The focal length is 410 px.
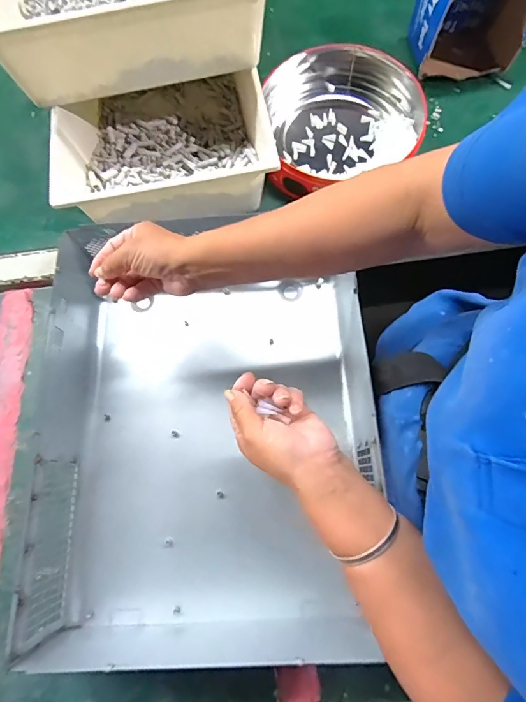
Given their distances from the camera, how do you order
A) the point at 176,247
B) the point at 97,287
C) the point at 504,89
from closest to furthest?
the point at 176,247 → the point at 97,287 → the point at 504,89

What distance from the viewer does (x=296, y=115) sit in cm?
62.9

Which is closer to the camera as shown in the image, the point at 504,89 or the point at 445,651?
the point at 445,651

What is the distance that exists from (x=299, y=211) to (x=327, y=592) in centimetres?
37.7

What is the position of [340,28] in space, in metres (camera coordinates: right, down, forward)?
(0.134, -0.567, 0.688)

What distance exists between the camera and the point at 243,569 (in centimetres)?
45.3

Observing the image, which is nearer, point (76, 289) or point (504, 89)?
point (76, 289)

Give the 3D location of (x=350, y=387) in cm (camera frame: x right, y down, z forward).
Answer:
(10.4, 4.1, 50.0)

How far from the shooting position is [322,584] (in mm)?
443

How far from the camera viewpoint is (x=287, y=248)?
1.096 ft

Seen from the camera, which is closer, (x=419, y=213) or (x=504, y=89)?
(x=419, y=213)

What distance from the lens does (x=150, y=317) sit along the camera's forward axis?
0.535m

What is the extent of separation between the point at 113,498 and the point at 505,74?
832 mm

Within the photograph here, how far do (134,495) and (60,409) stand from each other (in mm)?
130

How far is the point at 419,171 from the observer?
28.7 cm

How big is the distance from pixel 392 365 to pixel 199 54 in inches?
17.40

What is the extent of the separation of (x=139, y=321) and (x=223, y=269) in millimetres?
222

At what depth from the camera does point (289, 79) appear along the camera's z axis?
1.971 feet

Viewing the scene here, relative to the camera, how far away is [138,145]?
597 millimetres

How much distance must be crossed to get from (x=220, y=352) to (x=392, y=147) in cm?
40.6

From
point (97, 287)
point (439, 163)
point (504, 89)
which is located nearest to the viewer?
point (439, 163)

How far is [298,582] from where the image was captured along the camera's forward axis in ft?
1.466

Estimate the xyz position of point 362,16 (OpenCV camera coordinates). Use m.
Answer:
(0.172, -0.582, 0.681)
